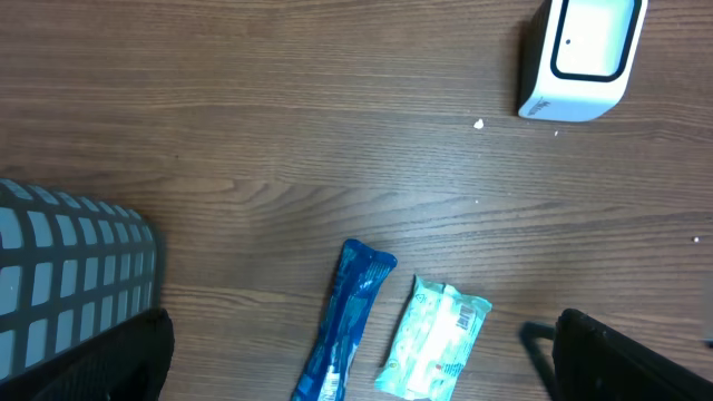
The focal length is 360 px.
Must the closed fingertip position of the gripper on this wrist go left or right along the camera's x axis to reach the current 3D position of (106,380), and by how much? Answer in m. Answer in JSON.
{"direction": "left", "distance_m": 0.047}

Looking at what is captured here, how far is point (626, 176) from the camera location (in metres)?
0.409

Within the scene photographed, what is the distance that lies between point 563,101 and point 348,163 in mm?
233

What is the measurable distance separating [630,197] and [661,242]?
0.060 metres

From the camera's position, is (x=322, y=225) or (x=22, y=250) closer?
(x=22, y=250)

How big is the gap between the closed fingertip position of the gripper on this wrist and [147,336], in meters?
0.049

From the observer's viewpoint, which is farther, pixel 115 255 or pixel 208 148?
pixel 208 148

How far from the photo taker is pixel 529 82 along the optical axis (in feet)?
1.247

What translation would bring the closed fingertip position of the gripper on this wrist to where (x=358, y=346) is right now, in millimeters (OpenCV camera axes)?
(1, 123, 295)

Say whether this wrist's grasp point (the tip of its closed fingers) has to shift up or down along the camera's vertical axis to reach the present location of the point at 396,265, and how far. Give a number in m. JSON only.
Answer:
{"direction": "down", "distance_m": 0.034}

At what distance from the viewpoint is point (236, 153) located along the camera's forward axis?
0.420m

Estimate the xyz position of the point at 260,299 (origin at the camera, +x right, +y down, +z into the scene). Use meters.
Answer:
(-0.111, 0.110, 0.408)

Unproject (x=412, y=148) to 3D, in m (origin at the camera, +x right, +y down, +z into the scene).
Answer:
(0.062, -0.061, 0.416)

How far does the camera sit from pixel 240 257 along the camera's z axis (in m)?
0.412

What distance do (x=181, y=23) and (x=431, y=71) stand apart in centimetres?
30.5

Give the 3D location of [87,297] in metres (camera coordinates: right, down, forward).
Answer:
(-0.198, 0.070, 0.261)

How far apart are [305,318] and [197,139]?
0.241 m

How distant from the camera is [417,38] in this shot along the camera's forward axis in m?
0.424

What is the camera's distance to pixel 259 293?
0.409m

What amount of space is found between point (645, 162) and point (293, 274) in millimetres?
422

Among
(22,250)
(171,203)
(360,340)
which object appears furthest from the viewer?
(171,203)

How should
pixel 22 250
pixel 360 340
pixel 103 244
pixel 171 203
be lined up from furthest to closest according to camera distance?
pixel 171 203, pixel 360 340, pixel 103 244, pixel 22 250

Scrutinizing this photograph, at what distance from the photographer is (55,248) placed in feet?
0.752

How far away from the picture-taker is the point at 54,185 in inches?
16.59

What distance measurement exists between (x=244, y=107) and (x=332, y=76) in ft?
0.359

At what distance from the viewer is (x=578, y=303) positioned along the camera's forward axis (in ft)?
1.318

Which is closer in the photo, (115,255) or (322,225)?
(115,255)
